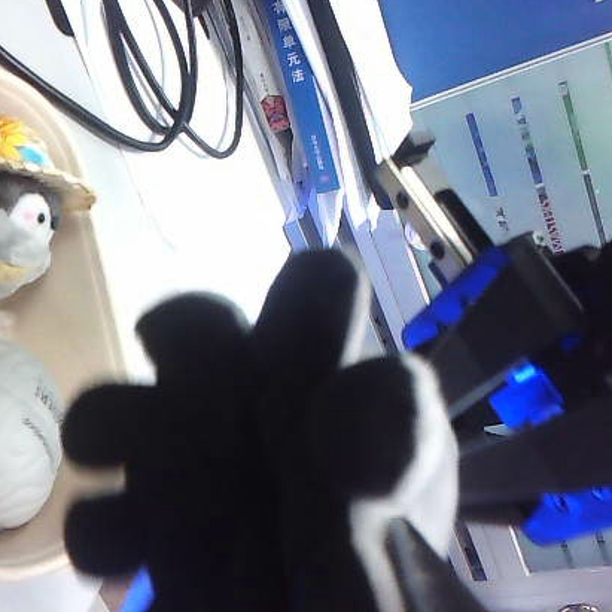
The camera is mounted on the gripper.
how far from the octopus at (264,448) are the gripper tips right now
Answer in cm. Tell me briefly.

The distance from the fingertips to the octopus at (264,448) is 1.7 cm.

